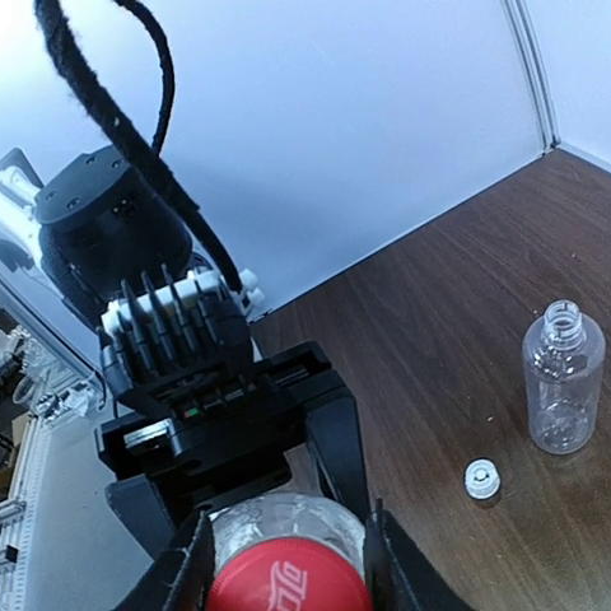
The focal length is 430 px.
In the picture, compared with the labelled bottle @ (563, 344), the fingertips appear lower.
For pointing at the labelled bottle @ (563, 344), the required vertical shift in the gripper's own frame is down.
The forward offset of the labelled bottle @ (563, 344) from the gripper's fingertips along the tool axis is 0.165 m.
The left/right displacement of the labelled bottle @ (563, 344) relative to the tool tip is 0.196 m right.
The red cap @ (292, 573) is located 0.028 m from the end effector's fingertips.
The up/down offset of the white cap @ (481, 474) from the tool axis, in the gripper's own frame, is 0.198 m down.
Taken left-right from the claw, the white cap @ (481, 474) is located 0.182 m right.
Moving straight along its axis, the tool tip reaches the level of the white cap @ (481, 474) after 0.195 m.
